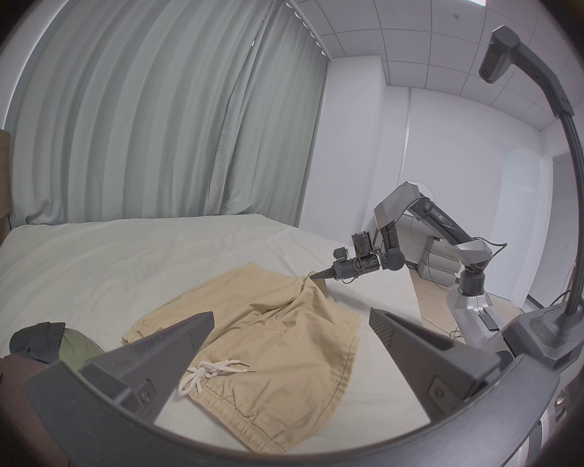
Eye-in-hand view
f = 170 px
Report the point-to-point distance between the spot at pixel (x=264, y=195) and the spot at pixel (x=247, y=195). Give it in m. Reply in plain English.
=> ~0.26 meters
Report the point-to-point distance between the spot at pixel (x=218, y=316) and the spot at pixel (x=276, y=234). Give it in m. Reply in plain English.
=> ~0.85 meters
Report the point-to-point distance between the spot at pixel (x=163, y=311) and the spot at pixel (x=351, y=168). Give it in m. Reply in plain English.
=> ~2.32 meters
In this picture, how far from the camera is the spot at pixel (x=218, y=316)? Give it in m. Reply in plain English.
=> The spot at pixel (x=218, y=316) sits about 0.30 meters away.
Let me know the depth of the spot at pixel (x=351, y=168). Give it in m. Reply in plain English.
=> Maybe 2.07 meters.
